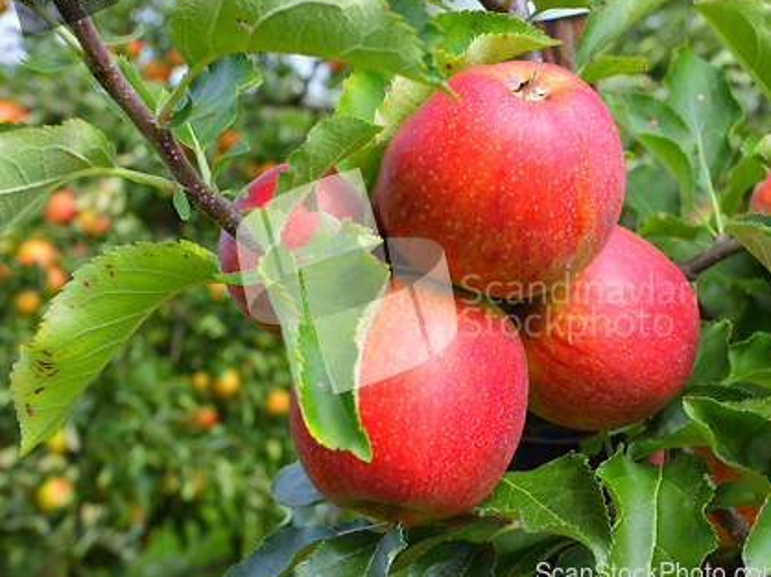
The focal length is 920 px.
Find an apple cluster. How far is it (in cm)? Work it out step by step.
Pixel: (510, 253)
Endpoints: (403, 522), (580, 80)
Span in pixels = sqrt((580 - 403)^2 + (522 - 80)^2) = 476 px
Actual span: about 15.1 cm
Depth = focal length * actual span / span in pixels = 920 * 15.1 / 476 = 29.2 cm
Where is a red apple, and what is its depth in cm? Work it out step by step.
Pixel: (506, 177)
Endpoints: (382, 220), (618, 141)
Span in pixels = sqrt((618 - 382)^2 + (220 - 141)^2) = 249 px
Actual span: about 7.7 cm
Depth = focal length * actual span / span in pixels = 920 * 7.7 / 249 = 28.4 cm
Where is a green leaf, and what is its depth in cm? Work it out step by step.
Pixel: (323, 319)
Endpoints: (296, 200), (342, 448)
Span in pixels = sqrt((342 - 296)^2 + (448 - 200)^2) = 252 px
Actual span: about 7.1 cm
Depth = focal length * actual span / span in pixels = 920 * 7.1 / 252 = 25.9 cm
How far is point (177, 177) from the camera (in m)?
0.259
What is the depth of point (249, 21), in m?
0.242
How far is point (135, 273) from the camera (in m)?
0.271
